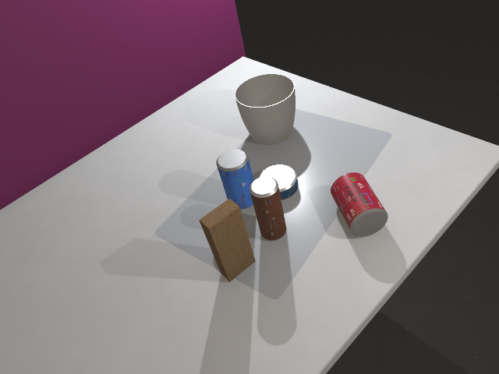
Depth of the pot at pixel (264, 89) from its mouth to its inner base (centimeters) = 12.3
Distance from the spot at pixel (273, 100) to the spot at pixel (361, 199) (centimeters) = 42.5
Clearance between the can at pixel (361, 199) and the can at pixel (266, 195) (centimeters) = 10.6
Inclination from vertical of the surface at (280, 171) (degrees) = 90
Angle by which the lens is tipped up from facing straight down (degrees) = 46
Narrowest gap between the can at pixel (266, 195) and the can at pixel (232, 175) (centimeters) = 5.9
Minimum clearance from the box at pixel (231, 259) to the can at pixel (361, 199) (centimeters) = 18.5
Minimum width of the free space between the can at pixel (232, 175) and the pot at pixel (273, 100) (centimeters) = 13.4
